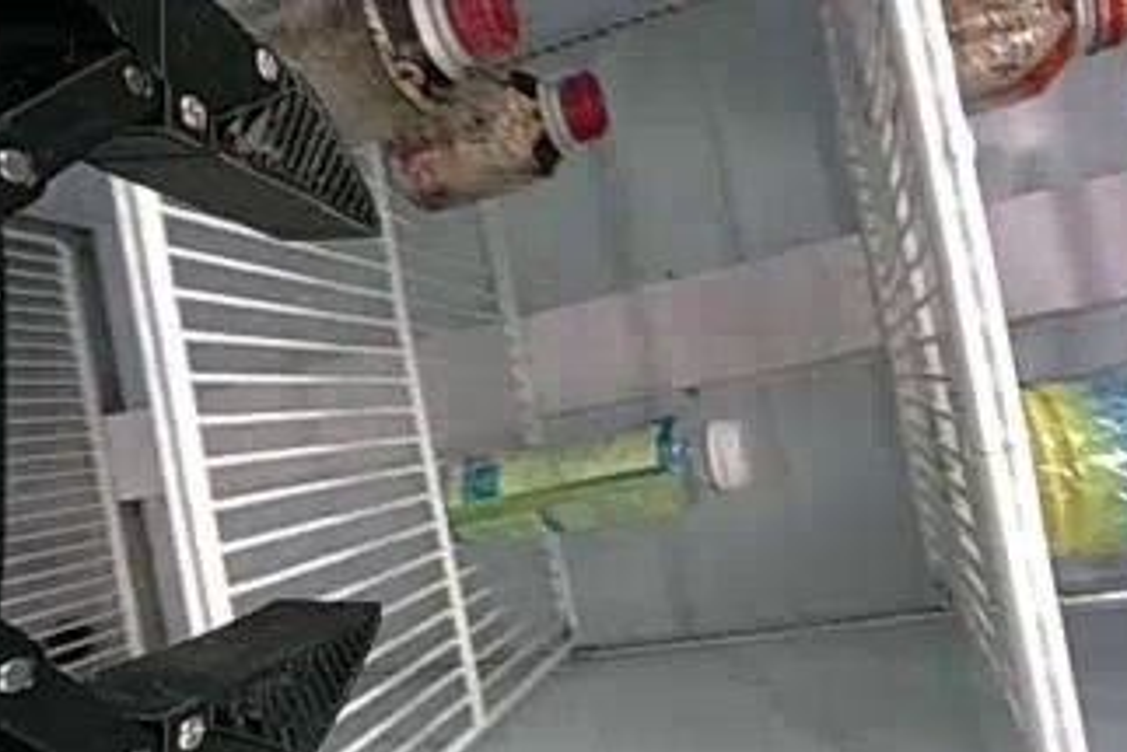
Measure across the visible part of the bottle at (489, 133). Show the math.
Actual size ≈ 13.6 cm
Edges: (389, 167), (605, 95)
Apparent size = √((605 - 389)² + (167 - 95)²) = 228 px
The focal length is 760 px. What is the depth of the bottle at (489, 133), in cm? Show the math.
Depth = focal length · actual size / apparent size = 760 · 13.6 / 228 = 45.3 cm
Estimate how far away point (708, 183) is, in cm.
57.9
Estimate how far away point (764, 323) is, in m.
0.564
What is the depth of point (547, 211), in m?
0.614
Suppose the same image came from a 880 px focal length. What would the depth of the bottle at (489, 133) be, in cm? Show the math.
Depth = focal length · actual size / apparent size = 880 · 13.6 / 228 = 52.5 cm
